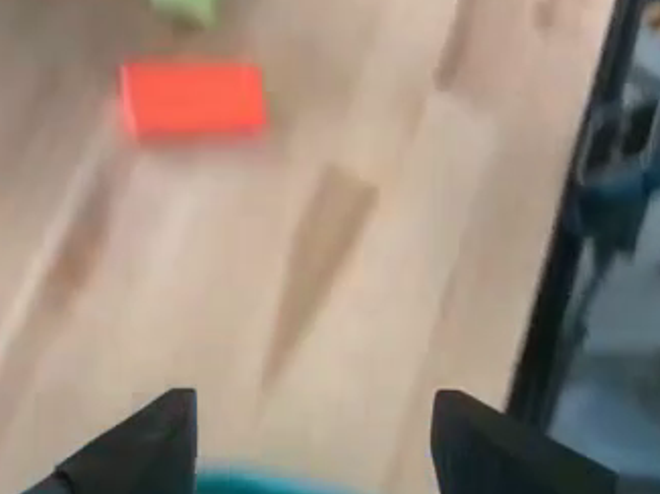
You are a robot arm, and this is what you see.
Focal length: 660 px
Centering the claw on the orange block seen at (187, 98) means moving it 5cm to the left and 4cm up.
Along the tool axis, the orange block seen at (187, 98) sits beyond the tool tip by 20cm.
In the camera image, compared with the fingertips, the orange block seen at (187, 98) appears higher.
